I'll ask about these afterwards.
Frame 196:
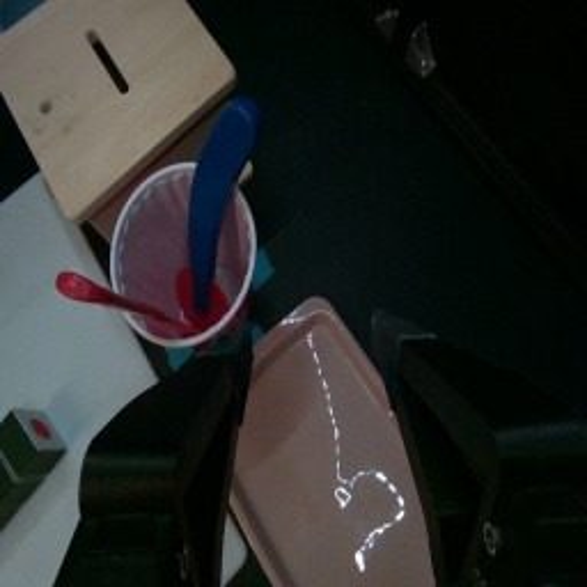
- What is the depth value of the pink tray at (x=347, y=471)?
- 0.304 metres
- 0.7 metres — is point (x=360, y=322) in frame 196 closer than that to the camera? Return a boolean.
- true
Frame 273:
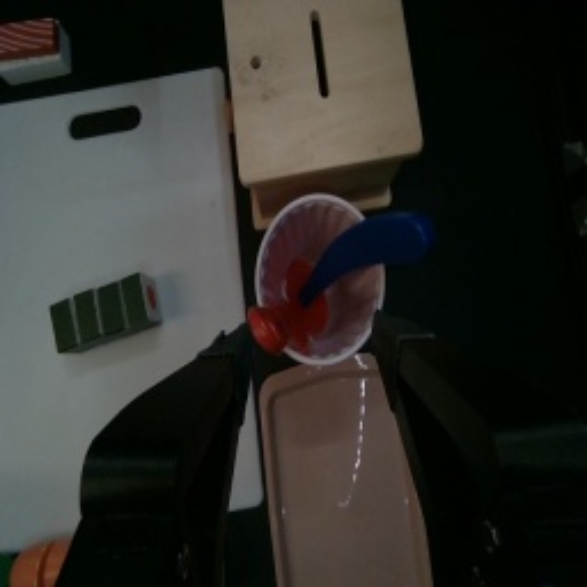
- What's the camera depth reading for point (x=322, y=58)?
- 0.302 metres
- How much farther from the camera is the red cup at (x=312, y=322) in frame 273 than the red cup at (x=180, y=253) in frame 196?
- 0.046 metres
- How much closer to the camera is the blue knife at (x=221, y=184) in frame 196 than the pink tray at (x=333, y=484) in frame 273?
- 0.120 metres
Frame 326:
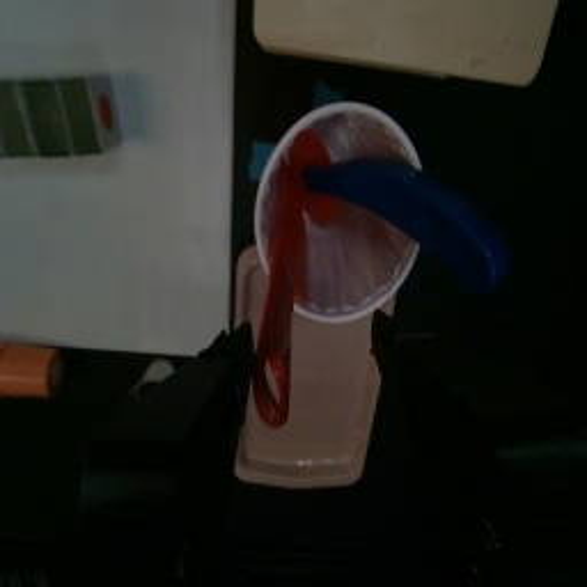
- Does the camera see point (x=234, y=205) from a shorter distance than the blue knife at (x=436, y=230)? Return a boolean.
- false
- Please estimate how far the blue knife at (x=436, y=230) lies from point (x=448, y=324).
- 0.201 metres
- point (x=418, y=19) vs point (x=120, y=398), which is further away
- point (x=120, y=398)
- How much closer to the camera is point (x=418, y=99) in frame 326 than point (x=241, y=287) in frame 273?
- 0.089 metres
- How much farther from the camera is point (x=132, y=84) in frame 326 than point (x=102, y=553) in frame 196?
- 0.199 metres
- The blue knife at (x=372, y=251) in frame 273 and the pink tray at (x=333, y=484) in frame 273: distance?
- 0.193 metres
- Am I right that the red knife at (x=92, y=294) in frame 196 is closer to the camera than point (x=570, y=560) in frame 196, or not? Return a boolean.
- false
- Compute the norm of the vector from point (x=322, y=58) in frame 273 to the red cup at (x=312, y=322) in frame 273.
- 0.176 metres
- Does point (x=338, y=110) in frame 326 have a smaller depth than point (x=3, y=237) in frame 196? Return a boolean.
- true
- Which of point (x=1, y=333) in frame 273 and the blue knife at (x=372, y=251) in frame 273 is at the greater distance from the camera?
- point (x=1, y=333) in frame 273
